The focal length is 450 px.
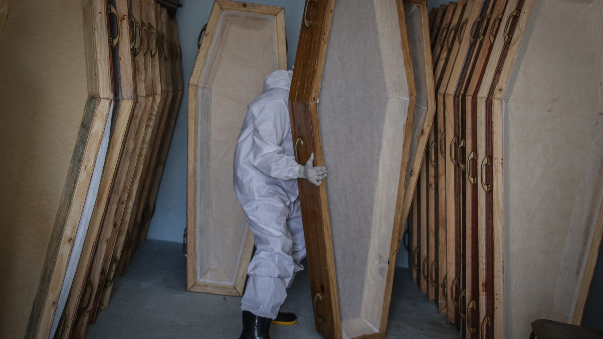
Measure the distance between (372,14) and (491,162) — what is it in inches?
31.8

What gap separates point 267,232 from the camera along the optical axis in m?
1.92

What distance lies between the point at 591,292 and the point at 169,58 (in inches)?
99.9

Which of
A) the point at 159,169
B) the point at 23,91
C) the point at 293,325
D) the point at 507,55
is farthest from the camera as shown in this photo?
the point at 159,169

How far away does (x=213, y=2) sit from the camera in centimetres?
293

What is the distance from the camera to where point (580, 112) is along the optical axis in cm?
185

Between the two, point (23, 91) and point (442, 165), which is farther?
point (442, 165)

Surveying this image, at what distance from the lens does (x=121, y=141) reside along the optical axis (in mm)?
1665

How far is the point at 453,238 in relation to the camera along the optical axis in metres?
2.22

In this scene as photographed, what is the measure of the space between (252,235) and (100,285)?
79 centimetres

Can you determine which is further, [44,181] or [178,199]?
[178,199]

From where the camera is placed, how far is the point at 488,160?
1.83 meters

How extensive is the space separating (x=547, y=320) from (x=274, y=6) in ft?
6.82

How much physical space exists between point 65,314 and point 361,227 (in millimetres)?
1216

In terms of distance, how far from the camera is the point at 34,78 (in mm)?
1385

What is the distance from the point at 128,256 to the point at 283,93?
57.9 inches

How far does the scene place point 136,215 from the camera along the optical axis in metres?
2.75

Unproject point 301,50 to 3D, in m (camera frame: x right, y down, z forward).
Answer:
(0.00, -0.49, 1.85)

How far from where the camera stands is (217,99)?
8.25ft

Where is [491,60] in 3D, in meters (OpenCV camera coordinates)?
(0.79, -0.45, 1.87)

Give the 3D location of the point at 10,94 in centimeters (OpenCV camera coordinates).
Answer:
(-86, -22, 133)

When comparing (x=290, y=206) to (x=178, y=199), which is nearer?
(x=290, y=206)

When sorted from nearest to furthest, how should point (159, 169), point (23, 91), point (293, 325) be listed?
point (23, 91)
point (293, 325)
point (159, 169)
